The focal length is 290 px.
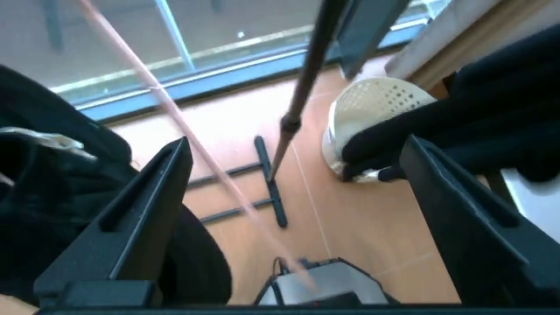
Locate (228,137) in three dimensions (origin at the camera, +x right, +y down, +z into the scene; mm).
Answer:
(-200, -78, 1184)

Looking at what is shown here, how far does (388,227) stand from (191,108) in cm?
95.3

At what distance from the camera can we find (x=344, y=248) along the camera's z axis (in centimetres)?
113.0

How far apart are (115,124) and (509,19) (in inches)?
53.92

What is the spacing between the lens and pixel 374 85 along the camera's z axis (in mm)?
1009

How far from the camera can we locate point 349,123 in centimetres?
119.9

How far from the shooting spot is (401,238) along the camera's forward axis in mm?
1152

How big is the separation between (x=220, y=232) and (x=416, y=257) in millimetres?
797

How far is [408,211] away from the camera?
1.178m

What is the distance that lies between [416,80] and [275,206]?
0.706 meters

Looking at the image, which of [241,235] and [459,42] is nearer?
[459,42]

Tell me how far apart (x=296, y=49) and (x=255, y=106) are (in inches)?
11.79

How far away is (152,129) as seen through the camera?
1185 mm

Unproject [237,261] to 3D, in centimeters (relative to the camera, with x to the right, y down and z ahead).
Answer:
(-15.2, 40.5, 109.8)

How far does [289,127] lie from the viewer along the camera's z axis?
0.407 metres

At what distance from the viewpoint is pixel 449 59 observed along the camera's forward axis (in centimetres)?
87.8

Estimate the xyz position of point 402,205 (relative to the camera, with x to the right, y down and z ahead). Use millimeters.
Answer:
(522, 204, 1182)

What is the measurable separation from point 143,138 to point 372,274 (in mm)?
1078

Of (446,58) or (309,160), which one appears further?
(309,160)

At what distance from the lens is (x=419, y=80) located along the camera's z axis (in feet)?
3.349
